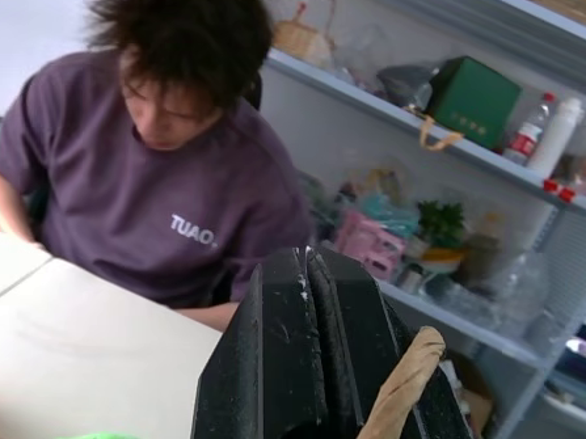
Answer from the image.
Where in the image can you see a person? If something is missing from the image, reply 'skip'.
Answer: 154,181
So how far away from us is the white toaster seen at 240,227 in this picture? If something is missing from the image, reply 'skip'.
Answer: skip
